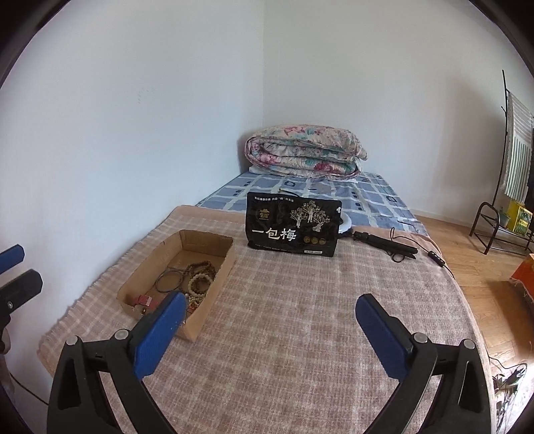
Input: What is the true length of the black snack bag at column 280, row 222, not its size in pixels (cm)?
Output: 23.4 cm
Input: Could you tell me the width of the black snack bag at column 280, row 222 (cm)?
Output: 14.4 cm
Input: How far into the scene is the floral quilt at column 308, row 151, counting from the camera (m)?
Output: 1.148 m
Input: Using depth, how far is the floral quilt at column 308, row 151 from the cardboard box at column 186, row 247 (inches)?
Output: 37.0 in
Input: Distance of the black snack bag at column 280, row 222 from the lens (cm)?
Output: 51.2 cm
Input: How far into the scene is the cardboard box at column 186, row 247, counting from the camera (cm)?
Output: 52.1 cm
